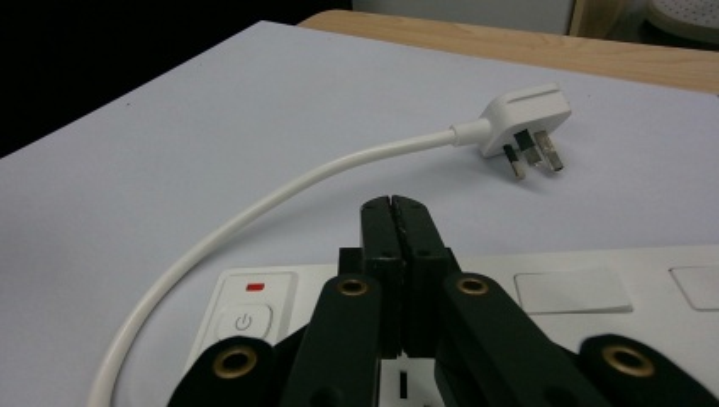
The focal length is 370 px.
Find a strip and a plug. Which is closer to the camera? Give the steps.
Strip: pixel (579, 294), depth ~ 10.7 cm
Plug: pixel (528, 114), depth ~ 16.0 cm
Depths: 10.7 < 16.0
Closer to the camera: strip
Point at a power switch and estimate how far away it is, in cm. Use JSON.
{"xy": [241, 324], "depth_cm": 11.6}
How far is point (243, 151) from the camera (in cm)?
23.9
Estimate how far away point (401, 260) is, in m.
0.080
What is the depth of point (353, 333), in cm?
6.0
